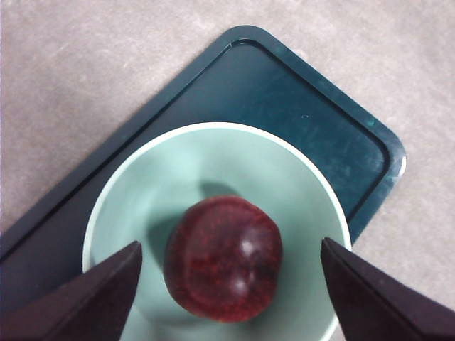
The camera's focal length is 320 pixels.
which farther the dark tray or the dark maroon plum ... The dark tray
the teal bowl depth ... 7.2 inches
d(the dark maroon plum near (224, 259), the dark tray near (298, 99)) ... 5.6 inches
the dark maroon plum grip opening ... 2.4 inches
